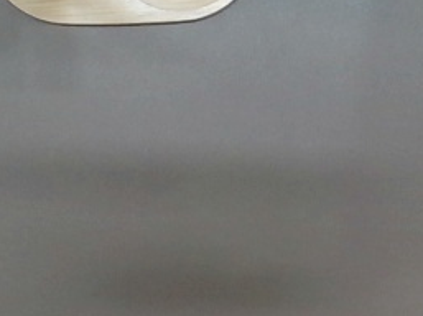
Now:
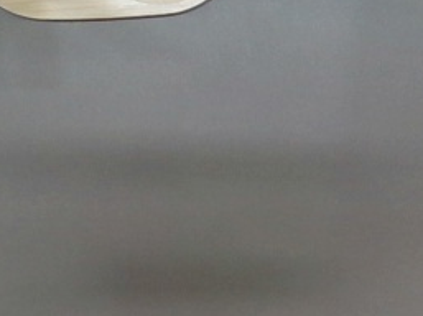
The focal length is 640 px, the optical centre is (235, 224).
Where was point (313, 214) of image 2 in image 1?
[322, 219]
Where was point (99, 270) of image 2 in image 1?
[111, 271]
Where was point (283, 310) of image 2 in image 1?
[291, 313]
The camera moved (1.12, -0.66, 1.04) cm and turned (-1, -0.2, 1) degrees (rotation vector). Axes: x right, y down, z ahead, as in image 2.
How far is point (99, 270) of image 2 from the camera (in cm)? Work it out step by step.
In image 1: (111, 271)
Lens distortion: small
Corrected for the turn = (111, 271) rotated by (1, 0.2, -1) degrees = (114, 262)
Parallax in x = 114 - 99 = 15 px
Pixels from centre = 114 - 235 = -121 px
Depth = (focal length × move right - pixels from centre × move ahead) / parallax = (640 × 1.12 - (-121) × 1.04) / 15 = (716.8 - (-125.84)) / 15 = 842.64 / 15 = 56.2 cm
